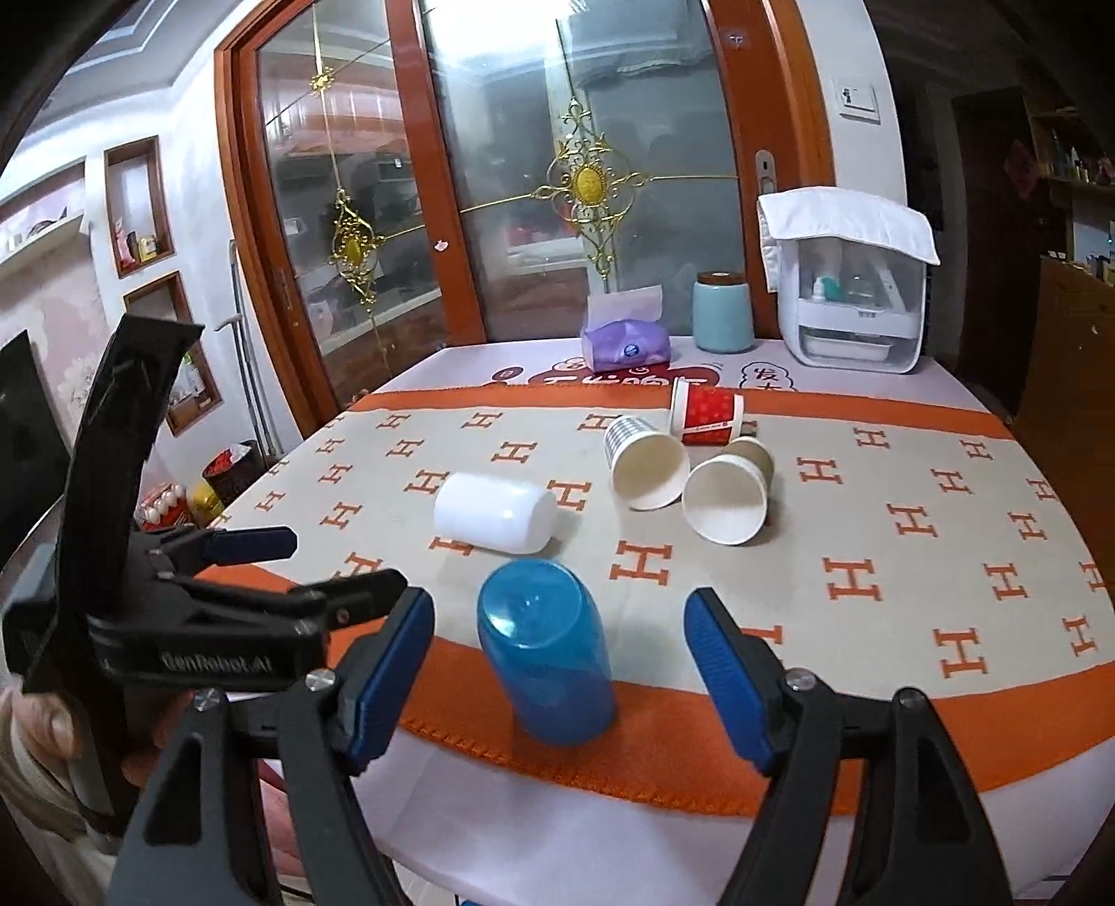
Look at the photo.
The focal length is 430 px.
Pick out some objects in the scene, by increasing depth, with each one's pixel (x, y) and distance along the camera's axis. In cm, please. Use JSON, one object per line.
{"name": "blue plastic cup", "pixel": [540, 629], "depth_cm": 17.9}
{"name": "paper cup", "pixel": [725, 498], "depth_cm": 32.5}
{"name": "paper cup", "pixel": [750, 448], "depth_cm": 33.6}
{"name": "paper cup", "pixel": [649, 467], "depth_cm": 37.8}
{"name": "paper cup", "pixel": [701, 414], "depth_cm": 42.5}
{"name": "white cloth", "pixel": [805, 212], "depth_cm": 45.9}
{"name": "white plastic storage box", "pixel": [846, 269], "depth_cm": 50.1}
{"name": "light blue jar", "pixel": [723, 320], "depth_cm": 65.5}
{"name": "purple tissue pack", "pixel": [622, 343], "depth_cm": 66.2}
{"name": "trash bin", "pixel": [237, 467], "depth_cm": 118.9}

